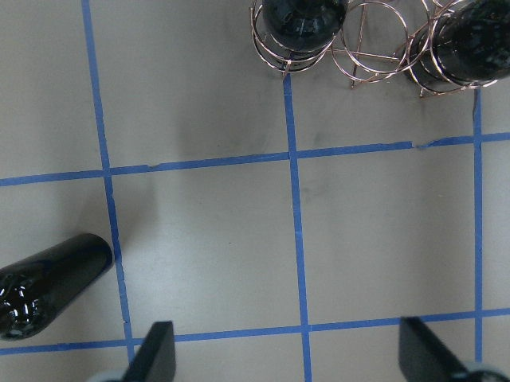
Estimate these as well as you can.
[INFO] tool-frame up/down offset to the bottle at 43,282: 4.6cm down
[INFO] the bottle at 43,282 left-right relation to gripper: Left
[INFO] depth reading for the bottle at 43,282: 34.8cm
